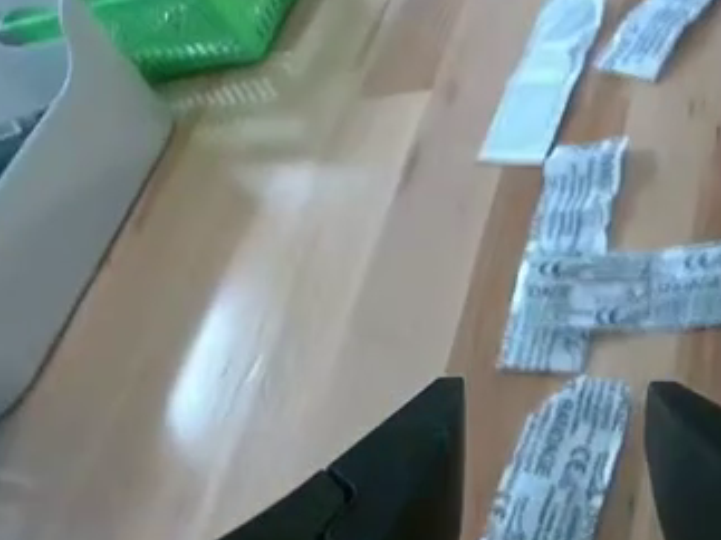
[request] For this image, determine the depth of point <47, 467>.
[reply] 29.6 centimeters
[request] For this image, determine the depth of point <41, 27>.
[reply] 39.3 centimeters
[request] For this image, determine the depth of point <253, 496>.
[reply] 23.7 centimeters
[request] For this image, determine the depth of point <414, 177>.
[reply] 28.4 centimeters
[request] For this image, determine the depth of point <489, 422>.
[reply] 20.7 centimeters
[request] For this image, determine the depth of point <456, 135>.
[reply] 28.5 centimeters
[request] What distance is point <164, 242> from the camera at?
[reply] 34.2 centimeters
